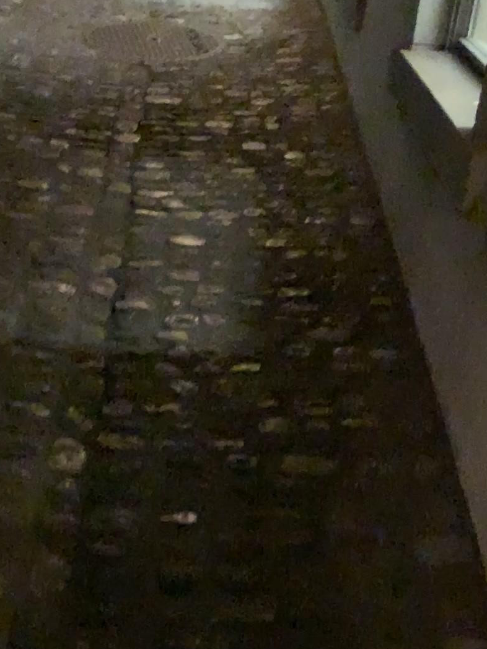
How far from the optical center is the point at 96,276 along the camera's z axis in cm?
270

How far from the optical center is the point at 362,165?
3557 millimetres

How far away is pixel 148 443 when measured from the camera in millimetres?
2064

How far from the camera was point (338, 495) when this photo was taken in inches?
76.5

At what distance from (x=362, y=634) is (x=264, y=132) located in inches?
100

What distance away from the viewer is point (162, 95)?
13.8ft

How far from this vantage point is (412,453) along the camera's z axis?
2069mm

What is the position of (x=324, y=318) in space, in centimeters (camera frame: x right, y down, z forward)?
(21, -1, 256)

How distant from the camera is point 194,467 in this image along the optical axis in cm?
200

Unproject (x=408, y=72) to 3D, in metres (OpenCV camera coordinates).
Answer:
(0.45, -0.69, 2.83)

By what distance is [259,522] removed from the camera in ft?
6.09

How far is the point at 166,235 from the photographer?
2.97m

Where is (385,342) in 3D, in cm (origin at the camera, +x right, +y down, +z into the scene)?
(35, 4, 247)
